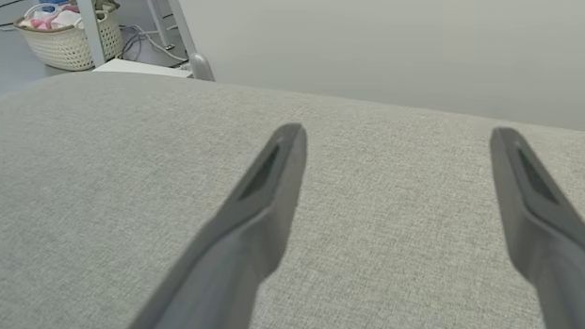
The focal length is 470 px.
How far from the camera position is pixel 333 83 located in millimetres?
735

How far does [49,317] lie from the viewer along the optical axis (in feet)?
1.02

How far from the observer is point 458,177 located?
12.84 inches

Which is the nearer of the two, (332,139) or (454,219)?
(454,219)

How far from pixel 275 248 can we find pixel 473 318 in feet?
0.62

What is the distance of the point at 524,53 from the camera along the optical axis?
0.51 meters

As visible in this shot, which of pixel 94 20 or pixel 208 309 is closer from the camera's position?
pixel 208 309

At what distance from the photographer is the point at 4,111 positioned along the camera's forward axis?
1.894 feet

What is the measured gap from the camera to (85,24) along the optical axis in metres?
1.31

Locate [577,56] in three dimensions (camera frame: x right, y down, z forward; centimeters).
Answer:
(32.5, -12.1, 47.2)

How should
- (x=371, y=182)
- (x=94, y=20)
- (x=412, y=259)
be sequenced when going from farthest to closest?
(x=94, y=20) > (x=371, y=182) > (x=412, y=259)

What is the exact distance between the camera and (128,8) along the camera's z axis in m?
2.06

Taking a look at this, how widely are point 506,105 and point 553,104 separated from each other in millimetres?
60

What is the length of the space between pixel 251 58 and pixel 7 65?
1.29 metres

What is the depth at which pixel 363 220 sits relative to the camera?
0.31 m

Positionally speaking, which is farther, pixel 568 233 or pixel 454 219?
pixel 454 219

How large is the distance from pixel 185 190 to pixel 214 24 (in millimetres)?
522

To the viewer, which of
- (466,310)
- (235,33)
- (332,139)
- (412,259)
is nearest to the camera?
(466,310)

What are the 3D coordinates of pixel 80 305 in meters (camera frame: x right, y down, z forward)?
(-0.123, 0.082, 0.312)

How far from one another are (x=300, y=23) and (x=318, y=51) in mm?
51

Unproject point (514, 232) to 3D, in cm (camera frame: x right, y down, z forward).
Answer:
(4.1, 1.3, 8.3)

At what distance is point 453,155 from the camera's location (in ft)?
1.14

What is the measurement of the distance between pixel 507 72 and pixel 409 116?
209 millimetres
